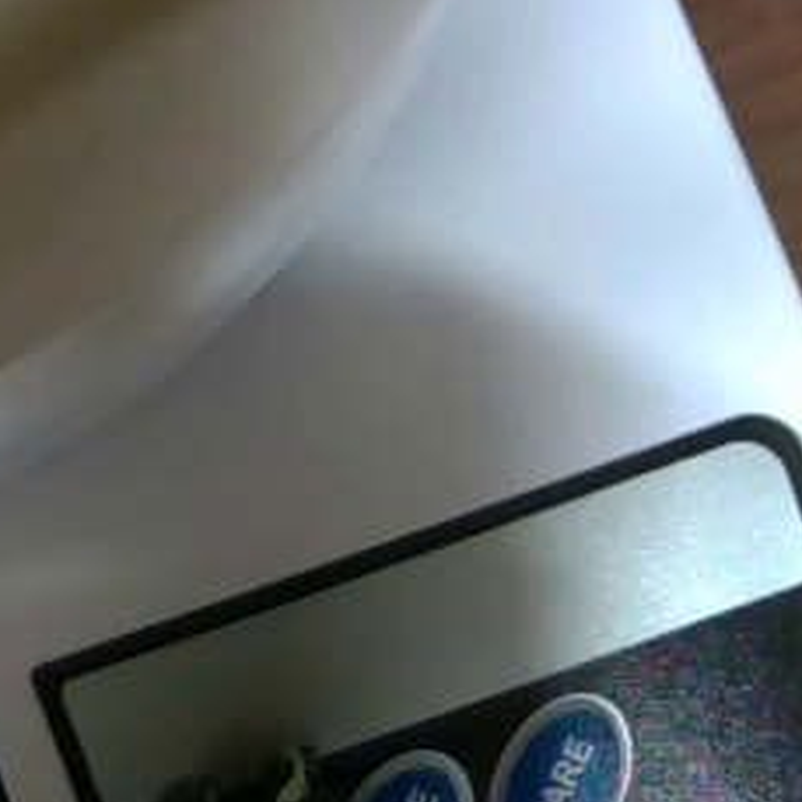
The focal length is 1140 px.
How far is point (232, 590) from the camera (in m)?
0.097
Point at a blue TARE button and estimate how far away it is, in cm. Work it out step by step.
Location: (565, 765)
Endpoints: (503, 762), (619, 801)
Apparent span = √((619 - 503)² + (801 - 762)²) = 122 px
Physical span ≈ 1.1 cm
Depth = focal length · physical span / apparent span = 1140 · 1.1 / 122 = 10.3 cm
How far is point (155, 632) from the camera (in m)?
0.097
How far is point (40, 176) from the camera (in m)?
0.098
